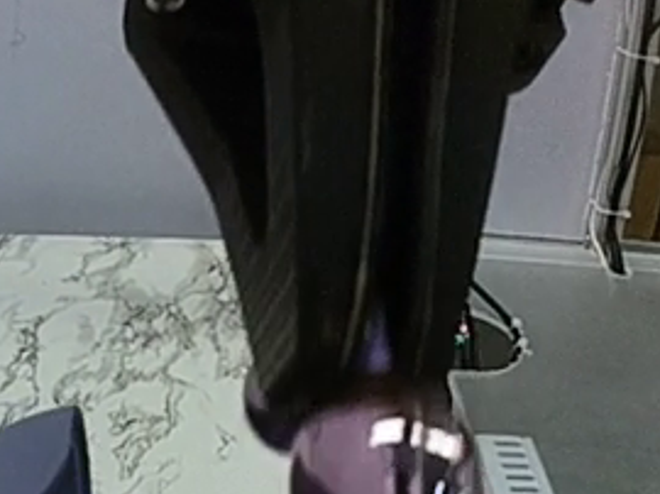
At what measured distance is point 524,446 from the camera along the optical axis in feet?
1.632

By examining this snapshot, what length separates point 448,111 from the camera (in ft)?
0.236

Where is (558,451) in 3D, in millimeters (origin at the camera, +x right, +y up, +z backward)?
(146, -124, -496)

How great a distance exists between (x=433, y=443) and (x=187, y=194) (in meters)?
0.729

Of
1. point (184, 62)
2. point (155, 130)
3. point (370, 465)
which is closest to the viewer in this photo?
point (370, 465)

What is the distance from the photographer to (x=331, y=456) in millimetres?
65

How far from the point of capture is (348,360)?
0.222ft

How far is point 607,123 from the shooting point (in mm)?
765

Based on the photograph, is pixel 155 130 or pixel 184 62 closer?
pixel 184 62

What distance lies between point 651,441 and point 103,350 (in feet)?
1.238

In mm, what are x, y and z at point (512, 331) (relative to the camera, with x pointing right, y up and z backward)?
(142, -63, -629)

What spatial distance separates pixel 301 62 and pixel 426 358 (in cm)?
2.7

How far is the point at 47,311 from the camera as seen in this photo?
59.3 centimetres

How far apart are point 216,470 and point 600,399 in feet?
0.916

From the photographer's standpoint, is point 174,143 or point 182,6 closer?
point 182,6

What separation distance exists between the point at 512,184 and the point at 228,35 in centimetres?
70.3

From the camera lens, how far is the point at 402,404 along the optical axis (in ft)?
0.215

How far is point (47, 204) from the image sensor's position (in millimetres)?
767

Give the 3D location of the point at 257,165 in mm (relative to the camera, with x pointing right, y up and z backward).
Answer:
(-8, 9, -95)

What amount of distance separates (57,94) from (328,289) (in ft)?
2.358

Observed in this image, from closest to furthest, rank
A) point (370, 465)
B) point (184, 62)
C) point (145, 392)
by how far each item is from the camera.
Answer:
point (370, 465)
point (184, 62)
point (145, 392)

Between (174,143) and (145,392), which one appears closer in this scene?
(145,392)

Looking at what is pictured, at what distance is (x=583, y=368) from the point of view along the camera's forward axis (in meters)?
0.594
